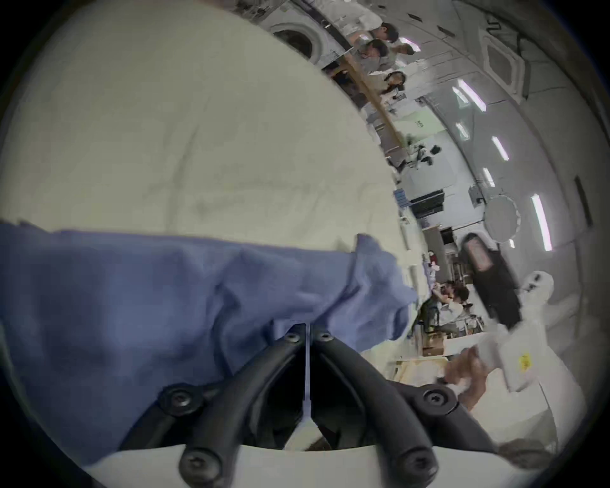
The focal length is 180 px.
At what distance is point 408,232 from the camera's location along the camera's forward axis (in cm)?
59.4

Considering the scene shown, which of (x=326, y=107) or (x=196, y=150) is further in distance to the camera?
(x=326, y=107)

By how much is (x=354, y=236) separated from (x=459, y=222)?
18.897 feet

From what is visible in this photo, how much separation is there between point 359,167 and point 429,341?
4350 millimetres

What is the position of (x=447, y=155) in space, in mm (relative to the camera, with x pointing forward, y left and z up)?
(3418, -3744, 2355)

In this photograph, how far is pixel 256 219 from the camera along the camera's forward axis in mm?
141

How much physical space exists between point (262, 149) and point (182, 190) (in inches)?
3.80

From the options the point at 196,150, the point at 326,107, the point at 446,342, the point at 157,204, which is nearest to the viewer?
the point at 157,204

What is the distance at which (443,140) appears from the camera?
11.328ft

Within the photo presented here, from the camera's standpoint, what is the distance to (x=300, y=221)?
0.595 feet

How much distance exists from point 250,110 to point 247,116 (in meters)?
0.016

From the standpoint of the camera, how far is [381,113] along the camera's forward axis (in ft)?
4.489

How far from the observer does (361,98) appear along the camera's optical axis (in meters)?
1.712

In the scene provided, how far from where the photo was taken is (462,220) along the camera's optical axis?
12.775 ft

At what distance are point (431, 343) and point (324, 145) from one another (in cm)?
452.0

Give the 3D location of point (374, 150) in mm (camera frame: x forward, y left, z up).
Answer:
(686, -300, 413)

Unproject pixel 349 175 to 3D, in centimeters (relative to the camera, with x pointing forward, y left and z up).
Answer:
(32.8, -8.5, 13.4)

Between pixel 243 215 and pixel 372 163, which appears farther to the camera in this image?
pixel 372 163

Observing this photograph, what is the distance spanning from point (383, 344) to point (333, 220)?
243mm

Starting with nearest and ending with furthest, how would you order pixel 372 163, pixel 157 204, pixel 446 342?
pixel 157 204
pixel 372 163
pixel 446 342

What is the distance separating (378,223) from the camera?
39.0cm

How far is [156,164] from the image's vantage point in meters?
0.085

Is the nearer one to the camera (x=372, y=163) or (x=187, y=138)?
(x=187, y=138)
